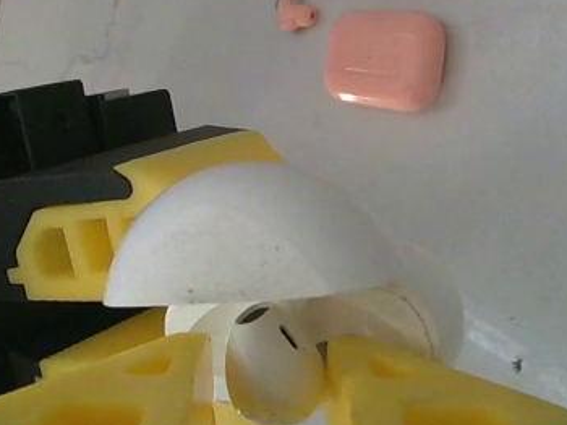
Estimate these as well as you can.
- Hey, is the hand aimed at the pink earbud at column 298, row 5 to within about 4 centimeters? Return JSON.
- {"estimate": true}
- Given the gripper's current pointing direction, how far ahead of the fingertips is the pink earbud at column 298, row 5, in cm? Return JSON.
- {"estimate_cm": 26.3}
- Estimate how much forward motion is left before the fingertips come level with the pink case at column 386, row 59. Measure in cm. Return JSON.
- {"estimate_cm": 20.3}
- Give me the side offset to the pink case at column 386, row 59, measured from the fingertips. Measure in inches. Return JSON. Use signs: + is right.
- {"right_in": 2.1}
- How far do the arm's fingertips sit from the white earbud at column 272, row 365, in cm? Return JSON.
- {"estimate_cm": 0.8}
